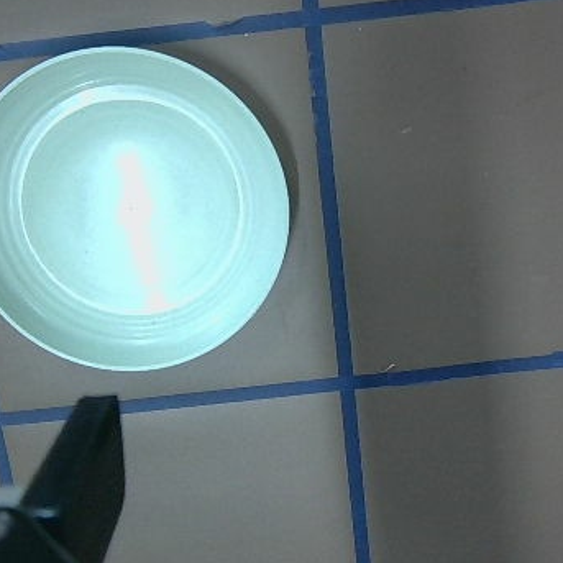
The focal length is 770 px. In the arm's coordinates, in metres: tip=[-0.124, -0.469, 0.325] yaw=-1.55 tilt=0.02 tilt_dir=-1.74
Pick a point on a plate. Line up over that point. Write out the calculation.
Plate: at (122, 207)
Where the gripper would land: (312, 175)
Gap right in the picture ≈ -0.118 m
Gap up in the picture ≈ -0.018 m
Picture right, in the arm's axes = (cos(yaw), sin(yaw)) = (cos(-1.55), sin(-1.55)) = (0.021, -1.000)
Picture up, in the arm's axes = (-sin(yaw), cos(yaw)) = (1.000, 0.021)
Move = gap right × picture right + gap up × picture up = -0.118 × (0.021, -1.000) + (-0.018) × (1.000, 0.021) = (-0.020, 0.118) m
Target = tip + move = (-0.124, -0.469) + (-0.020, 0.118) = (-0.144, -0.351) m
Distance to move = √((-0.020)² + 0.118²) = 0.120 m
Already lined up (within 0.02 m)? 0.120 ≥ 0.02, so no
